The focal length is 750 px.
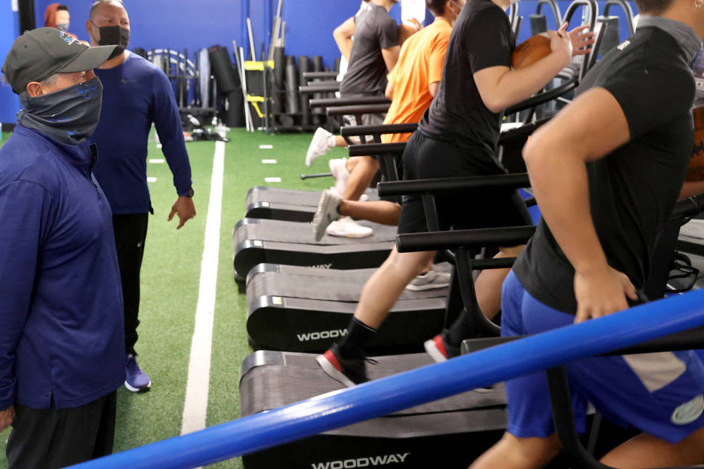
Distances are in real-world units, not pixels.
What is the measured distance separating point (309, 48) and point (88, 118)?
10.7 meters

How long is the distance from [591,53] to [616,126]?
249 centimetres

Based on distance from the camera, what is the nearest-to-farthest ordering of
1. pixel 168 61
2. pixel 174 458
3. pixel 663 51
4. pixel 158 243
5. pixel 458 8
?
pixel 174 458, pixel 663 51, pixel 458 8, pixel 158 243, pixel 168 61

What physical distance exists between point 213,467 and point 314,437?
1.52 ft

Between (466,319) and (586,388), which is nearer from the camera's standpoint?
(586,388)

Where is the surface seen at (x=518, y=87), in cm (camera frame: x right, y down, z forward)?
(51, -45, 232)

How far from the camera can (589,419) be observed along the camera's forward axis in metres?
2.30

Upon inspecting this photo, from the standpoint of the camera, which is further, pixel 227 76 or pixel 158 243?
pixel 227 76

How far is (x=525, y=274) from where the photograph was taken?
1624 mm

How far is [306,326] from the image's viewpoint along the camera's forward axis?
3596 millimetres

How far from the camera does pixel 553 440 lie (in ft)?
5.31

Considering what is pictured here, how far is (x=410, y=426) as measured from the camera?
2606 mm

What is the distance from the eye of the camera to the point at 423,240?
218 cm

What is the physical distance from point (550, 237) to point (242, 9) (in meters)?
11.4

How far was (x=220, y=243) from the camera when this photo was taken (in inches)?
219

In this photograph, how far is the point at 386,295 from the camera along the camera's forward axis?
2837mm

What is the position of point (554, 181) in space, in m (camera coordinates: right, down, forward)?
(0.37, -0.10, 1.38)

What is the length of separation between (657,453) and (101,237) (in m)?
1.35

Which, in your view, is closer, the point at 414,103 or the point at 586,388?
the point at 586,388

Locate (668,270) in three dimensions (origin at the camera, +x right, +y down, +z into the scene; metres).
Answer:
(0.98, 0.11, 2.36)

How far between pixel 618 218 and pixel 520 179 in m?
1.10

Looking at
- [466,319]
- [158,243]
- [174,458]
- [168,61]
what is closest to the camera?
[174,458]

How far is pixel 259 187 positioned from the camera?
5930mm
